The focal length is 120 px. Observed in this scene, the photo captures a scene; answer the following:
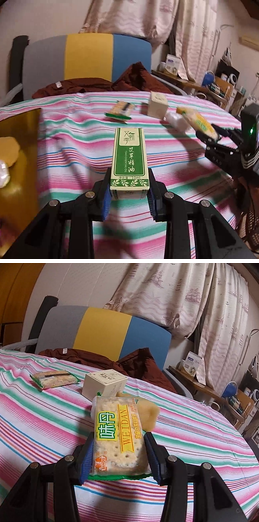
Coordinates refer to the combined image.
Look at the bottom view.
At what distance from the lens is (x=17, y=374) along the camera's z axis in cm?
20.8

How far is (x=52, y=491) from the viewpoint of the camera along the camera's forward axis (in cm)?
6.9

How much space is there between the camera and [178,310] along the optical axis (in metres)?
0.810

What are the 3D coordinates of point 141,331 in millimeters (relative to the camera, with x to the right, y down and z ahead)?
(100, -490, 897)

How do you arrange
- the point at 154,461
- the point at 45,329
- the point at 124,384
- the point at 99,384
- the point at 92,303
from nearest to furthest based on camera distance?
1. the point at 154,461
2. the point at 99,384
3. the point at 124,384
4. the point at 45,329
5. the point at 92,303

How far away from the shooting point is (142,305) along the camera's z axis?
0.875m

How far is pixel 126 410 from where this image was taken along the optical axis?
13.1cm

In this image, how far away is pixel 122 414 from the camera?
0.125 metres

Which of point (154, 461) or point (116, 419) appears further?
point (116, 419)

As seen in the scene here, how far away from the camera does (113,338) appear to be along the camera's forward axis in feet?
2.861

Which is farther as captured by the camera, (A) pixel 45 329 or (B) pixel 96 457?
(A) pixel 45 329

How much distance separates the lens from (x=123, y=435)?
105 mm

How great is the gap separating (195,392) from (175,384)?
1.027 ft

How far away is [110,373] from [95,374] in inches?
1.78

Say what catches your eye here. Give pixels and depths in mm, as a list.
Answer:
- cracker packet (118,436): 104 mm
- cream box (105,382): 223 mm

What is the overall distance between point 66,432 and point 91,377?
0.115m

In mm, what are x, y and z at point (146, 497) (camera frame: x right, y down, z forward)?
(23, 117, 99)

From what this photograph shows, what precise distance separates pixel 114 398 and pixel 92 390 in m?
0.100
